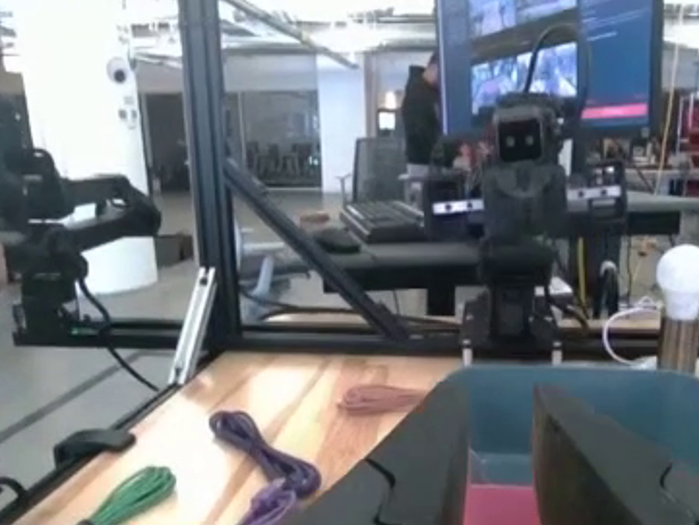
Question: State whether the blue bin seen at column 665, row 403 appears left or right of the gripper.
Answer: Right

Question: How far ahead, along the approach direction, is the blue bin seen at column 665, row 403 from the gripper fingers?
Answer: 0.336 m

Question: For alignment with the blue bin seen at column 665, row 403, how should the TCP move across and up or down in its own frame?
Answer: 0.164 m to the right, then 0.195 m down

